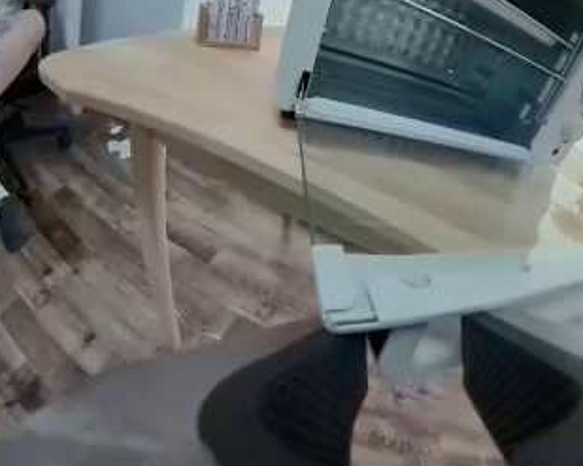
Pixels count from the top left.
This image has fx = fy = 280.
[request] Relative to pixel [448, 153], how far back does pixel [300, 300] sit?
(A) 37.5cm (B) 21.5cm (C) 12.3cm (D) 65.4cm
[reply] D
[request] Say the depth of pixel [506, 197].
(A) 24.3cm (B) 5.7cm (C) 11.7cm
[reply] A
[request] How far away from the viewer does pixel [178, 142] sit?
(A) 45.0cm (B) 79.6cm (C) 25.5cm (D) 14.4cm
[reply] C
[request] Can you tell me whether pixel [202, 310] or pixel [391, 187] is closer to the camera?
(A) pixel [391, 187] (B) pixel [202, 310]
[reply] A
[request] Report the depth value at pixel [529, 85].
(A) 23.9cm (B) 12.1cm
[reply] A
